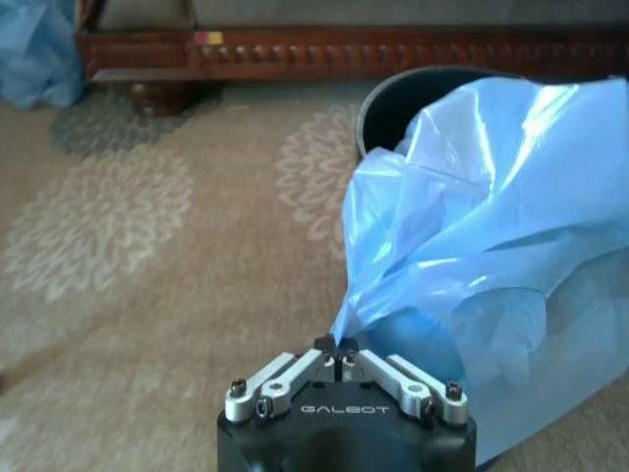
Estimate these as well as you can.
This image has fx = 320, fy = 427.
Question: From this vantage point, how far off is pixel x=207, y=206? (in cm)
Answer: 61.4 cm

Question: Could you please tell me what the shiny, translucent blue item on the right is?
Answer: It is a thin plastic bag.

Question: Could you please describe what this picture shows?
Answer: A robotic gripper holds a translucent blue plastic bag beside a dark round bin on a patterned beige carpet, with a piece of carved wooden furniture behind.

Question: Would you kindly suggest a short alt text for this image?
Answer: A gripper pinching a thin plastic bag near a bin on a carpet.

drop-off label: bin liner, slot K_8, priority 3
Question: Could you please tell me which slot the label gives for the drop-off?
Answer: Slot K_8

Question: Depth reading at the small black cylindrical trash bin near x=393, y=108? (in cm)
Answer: 32.8 cm

